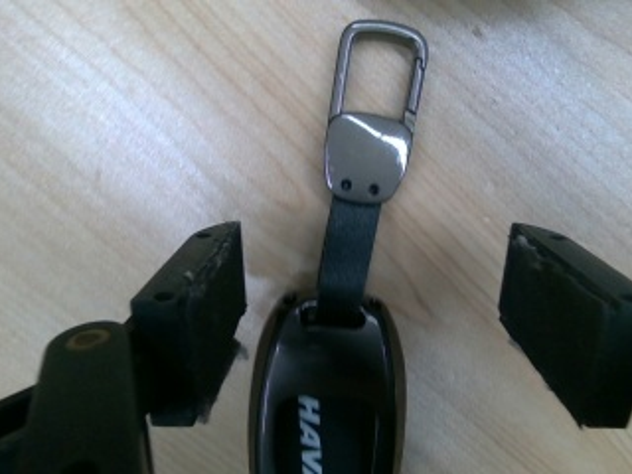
[INFO] the black key fob depth (from camera): 10.7 cm
[INFO] 3D distance between the spot at (16, 307) and the metal clip seen at (376, 68): 11.9 cm
